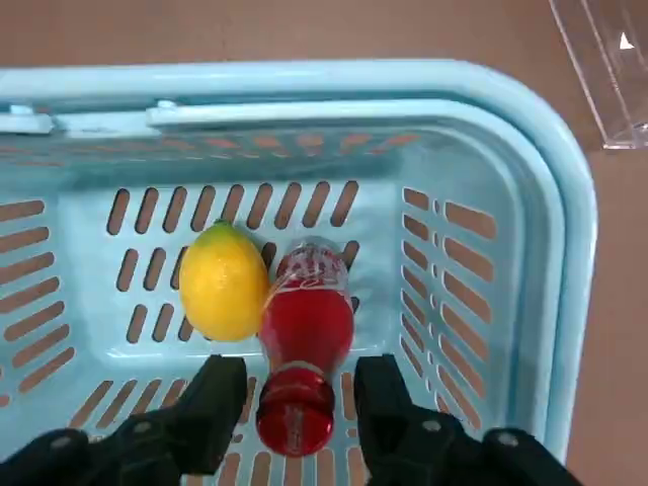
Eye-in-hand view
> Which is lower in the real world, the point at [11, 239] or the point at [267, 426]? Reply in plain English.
The point at [11, 239] is lower.
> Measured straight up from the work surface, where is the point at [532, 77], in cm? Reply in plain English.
It's 0.0 centimeters up.
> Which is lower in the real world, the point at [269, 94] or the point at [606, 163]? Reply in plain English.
The point at [606, 163] is lower.
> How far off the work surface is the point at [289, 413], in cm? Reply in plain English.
Its height is 18.8 centimeters.
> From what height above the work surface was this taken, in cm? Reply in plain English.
It's 30.3 centimeters up.
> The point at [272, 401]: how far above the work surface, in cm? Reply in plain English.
Its height is 18.4 centimeters.
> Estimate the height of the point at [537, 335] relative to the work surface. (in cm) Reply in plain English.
It's 17.5 centimeters up.
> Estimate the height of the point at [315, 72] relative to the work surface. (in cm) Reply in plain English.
Its height is 18.0 centimeters.
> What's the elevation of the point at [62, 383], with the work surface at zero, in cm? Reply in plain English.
Its height is 4.4 centimeters.
